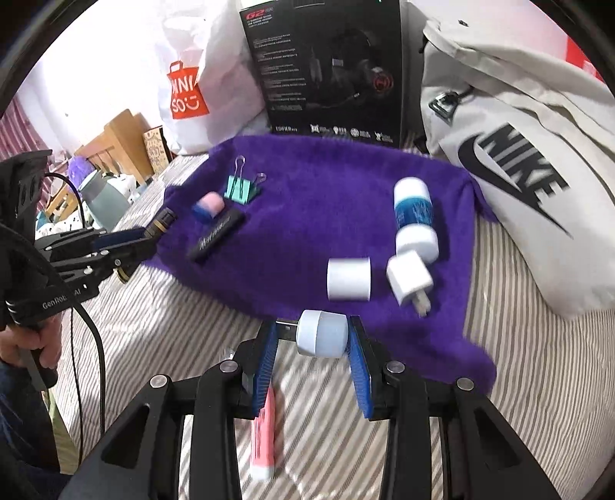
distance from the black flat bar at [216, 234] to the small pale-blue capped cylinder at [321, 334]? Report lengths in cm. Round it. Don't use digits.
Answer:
Eighteen centimetres.
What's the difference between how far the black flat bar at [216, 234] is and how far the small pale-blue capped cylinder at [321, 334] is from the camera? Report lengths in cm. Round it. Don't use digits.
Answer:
Thirteen centimetres.
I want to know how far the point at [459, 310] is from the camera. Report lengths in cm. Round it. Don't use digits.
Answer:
Thirteen centimetres.
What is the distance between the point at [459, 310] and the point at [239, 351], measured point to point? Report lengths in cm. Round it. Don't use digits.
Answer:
Fourteen centimetres.
